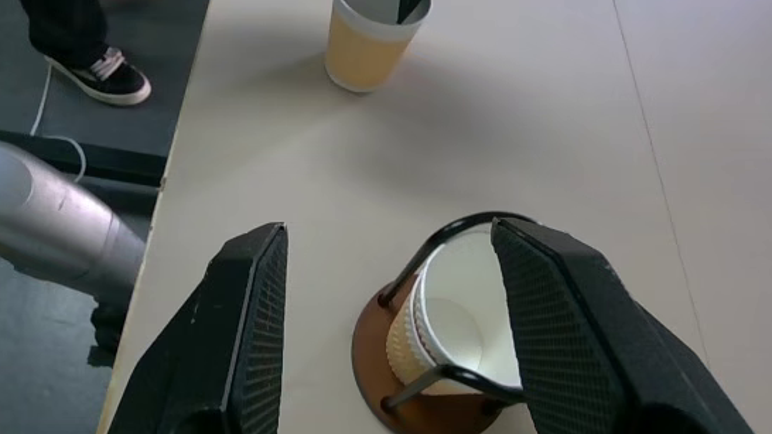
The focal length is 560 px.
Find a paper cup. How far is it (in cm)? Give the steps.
Pixel: (368, 38)
Opposite edges: (331, 19), (416, 30)
Size in the image = sqrt((416 - 331)**2 + (30 - 19)**2) = 86 px
Actual size ~ 5.8 cm
Depth = focal length * actual size / size in the image = 560 * 5.8 / 86 = 37.8 cm
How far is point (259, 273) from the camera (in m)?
0.078
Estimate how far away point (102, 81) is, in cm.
124.5
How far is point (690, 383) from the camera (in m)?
0.062
